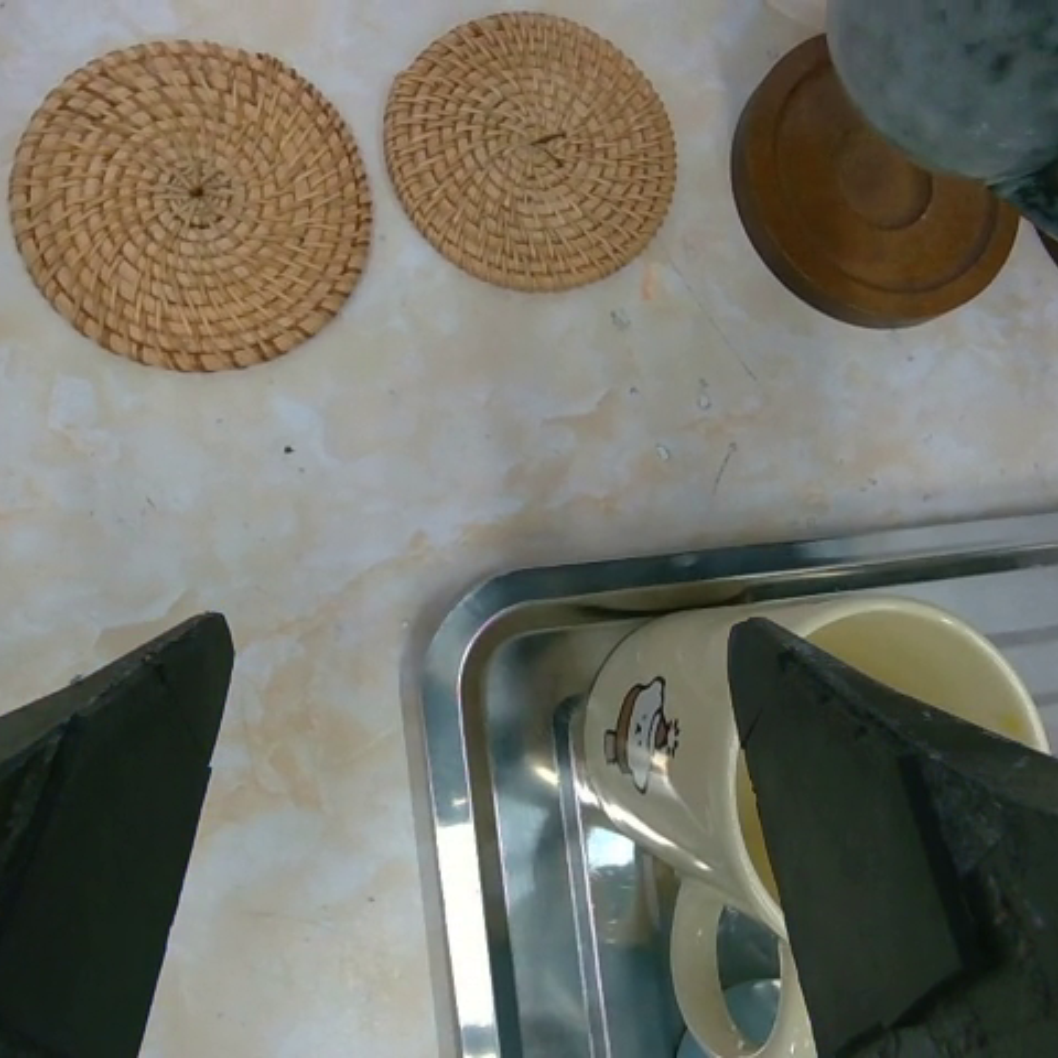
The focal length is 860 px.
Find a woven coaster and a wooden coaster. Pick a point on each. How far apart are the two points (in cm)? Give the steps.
Woven coaster: pixel (190, 197), depth ≈ 26.2 cm
Wooden coaster: pixel (882, 241), depth ≈ 30.1 cm
Gap in the image plane ≈ 23.1 cm
Depth gap = 30.1 − 26.2 = 3.9 cm
Distance = √(gap in the image plane² + depth gap²) = √(23.1² + 3.9²) = 23.4 cm
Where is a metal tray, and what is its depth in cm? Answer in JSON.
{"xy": [547, 904], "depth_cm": 25.9}
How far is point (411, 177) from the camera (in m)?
0.28
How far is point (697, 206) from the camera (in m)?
0.30
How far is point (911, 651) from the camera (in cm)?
20.0
